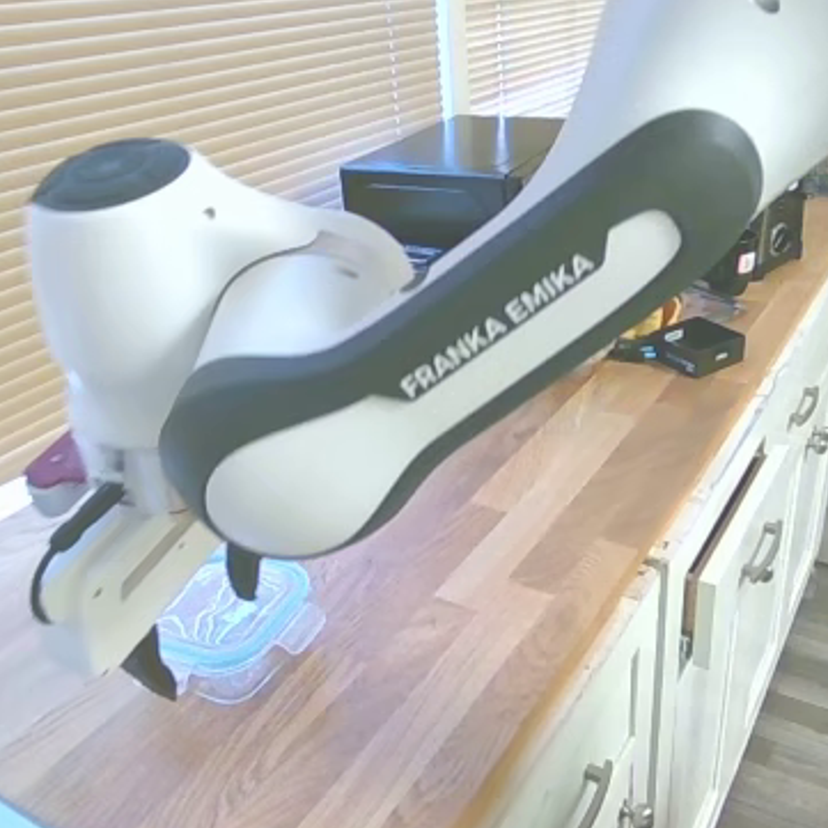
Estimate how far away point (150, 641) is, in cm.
53.3
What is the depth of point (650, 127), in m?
0.305
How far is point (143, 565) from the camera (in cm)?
49.3
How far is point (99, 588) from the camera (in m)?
0.457
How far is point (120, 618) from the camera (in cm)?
48.3
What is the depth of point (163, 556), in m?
0.505
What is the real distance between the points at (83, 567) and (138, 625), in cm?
6.6
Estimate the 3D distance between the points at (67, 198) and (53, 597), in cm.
19.8
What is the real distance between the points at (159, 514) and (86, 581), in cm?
5.3
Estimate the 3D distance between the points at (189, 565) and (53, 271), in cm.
20.8
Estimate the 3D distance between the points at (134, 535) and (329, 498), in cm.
17.3
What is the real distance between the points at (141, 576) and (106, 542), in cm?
3.7
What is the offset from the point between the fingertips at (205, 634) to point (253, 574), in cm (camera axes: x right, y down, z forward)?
2.9, -3.8, 1.5
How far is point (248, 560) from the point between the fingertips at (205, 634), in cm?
5.8
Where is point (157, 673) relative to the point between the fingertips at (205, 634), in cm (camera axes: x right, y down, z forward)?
-1.3, 0.9, -5.7
